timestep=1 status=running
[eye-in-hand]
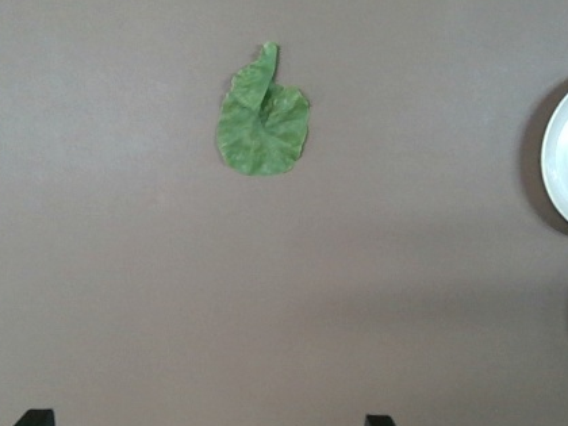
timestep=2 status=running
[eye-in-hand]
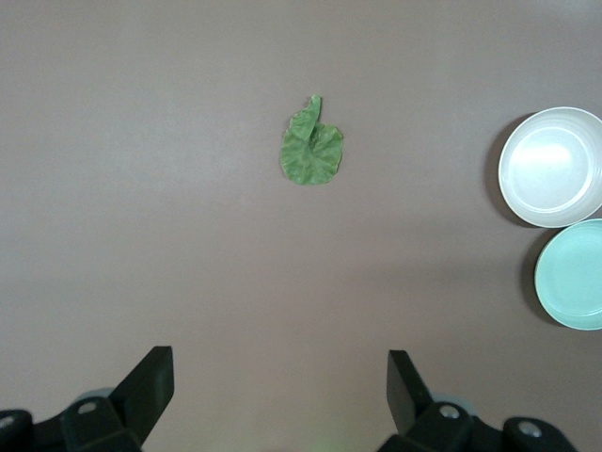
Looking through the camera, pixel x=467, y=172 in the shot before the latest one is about 25.0 inches away.
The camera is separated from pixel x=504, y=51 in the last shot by 23.7 inches.
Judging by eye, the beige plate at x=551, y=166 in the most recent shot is 24.3 inches from the camera.
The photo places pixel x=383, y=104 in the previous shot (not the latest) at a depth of 24.5 inches.
